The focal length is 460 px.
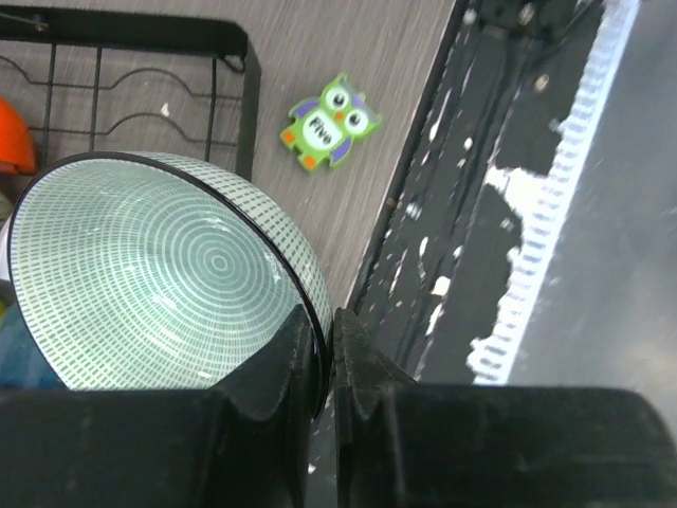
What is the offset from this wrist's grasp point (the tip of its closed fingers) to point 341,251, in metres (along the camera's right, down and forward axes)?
(0.008, -0.021, 0.213)

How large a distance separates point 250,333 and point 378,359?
3.66 inches

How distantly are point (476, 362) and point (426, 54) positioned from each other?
24.7 centimetres

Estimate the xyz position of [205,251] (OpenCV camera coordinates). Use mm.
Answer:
(-50, -1, 172)

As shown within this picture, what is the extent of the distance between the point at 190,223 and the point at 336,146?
0.203m

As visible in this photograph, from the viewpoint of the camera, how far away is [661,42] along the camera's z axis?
1.194ft

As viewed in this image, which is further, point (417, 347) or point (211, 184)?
point (417, 347)

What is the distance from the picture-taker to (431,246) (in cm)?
36.1

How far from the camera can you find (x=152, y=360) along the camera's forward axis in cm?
17.8

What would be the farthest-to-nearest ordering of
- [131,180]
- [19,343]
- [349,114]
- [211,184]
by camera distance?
[349,114] → [19,343] → [131,180] → [211,184]

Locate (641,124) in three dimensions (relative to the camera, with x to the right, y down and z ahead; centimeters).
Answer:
(23.8, -10.2, 36.2)

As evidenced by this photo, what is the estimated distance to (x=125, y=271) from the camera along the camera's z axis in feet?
0.568

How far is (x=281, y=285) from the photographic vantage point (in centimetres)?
15.9

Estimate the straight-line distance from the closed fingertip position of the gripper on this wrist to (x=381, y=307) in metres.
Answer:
0.216

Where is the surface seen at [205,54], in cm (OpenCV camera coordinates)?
(-10.1, -15.1, 34.3)

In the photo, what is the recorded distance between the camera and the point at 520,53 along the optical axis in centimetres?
36.3

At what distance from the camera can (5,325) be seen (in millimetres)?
245

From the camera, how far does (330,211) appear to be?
36.3cm

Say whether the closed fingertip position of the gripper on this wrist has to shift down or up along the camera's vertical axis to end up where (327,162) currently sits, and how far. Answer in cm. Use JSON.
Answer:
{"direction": "up", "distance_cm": 9.0}

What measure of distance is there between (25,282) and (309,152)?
228mm

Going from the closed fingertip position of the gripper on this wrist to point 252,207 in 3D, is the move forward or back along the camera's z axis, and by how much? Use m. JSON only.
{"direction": "back", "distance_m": 0.027}

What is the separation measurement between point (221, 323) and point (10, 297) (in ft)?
0.903

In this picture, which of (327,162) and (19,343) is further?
(327,162)

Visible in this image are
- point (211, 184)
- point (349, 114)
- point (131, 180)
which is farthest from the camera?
point (349, 114)

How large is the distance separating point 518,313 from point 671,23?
260 millimetres

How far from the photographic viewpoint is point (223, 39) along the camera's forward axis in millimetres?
322

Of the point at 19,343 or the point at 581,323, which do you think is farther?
the point at 581,323
